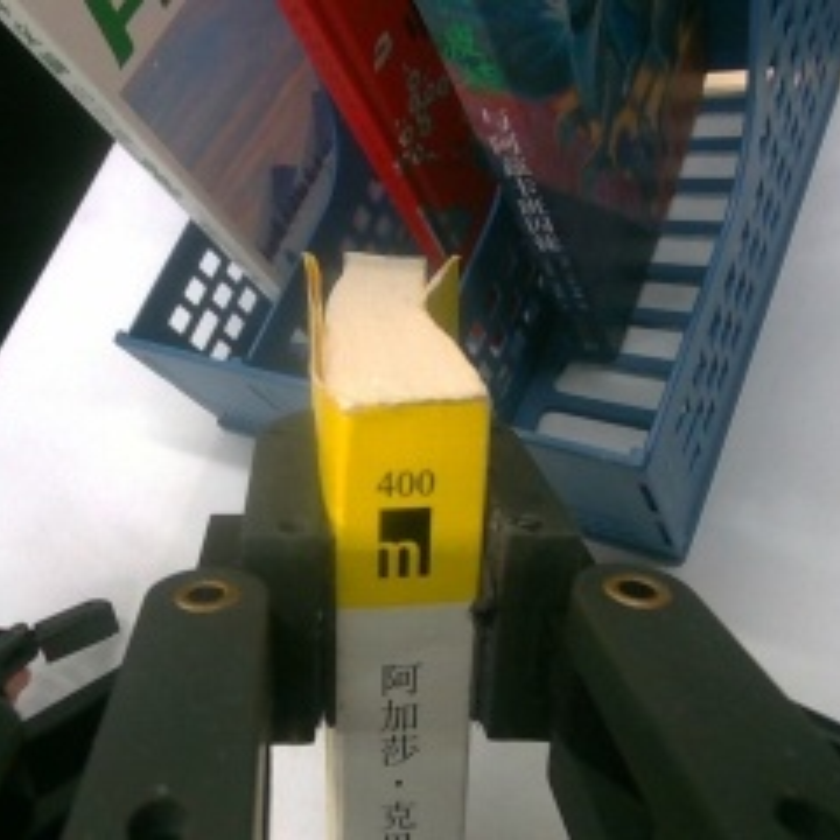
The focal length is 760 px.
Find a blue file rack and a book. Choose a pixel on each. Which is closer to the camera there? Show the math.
Blue file rack: at (624, 421), depth ≈ 32.0 cm
Book: at (400, 407), depth ≈ 7.7 cm
Comparison: 7.7 < 32.0
Answer: book
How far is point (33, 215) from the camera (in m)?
1.50
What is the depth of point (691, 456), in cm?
26.2
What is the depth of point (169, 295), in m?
0.39
